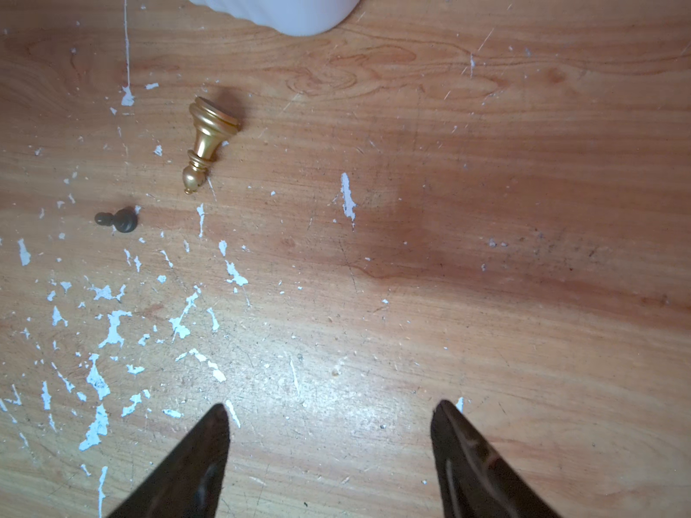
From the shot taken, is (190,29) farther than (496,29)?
Yes

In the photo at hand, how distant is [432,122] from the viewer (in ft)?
0.592

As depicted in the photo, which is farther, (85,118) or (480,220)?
(85,118)

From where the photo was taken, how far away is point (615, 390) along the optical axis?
0.175 m

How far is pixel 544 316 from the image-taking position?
17.8 centimetres

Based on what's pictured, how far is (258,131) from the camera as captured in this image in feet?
0.631

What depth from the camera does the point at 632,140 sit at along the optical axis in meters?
0.170

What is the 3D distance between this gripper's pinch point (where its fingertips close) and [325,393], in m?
0.103

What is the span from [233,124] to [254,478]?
0.221 meters

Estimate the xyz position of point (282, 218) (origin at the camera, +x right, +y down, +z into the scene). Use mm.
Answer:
(-43, -26, 192)

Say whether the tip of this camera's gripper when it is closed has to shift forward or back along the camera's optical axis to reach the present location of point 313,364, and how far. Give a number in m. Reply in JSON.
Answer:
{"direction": "forward", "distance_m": 0.097}

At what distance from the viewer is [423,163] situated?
7.15 inches

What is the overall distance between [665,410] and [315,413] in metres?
0.201

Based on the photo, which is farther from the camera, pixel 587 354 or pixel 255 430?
pixel 255 430

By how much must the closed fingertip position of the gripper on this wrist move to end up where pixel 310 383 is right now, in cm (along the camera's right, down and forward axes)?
(-2.0, 2.8, 9.8)

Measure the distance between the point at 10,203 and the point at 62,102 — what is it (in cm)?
8.5

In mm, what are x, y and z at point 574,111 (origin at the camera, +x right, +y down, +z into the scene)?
(131, -80, 172)

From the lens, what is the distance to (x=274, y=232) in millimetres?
193

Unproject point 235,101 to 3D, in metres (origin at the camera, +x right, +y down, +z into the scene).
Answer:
(-0.075, -0.100, 0.193)

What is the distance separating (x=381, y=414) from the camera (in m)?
0.190

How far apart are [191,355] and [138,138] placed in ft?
0.493

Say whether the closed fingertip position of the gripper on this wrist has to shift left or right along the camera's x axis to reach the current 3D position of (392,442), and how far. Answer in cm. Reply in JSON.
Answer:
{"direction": "right", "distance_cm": 3.3}

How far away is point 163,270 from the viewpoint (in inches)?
7.98

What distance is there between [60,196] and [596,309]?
36.9 cm

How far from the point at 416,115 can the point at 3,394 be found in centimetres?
36.6
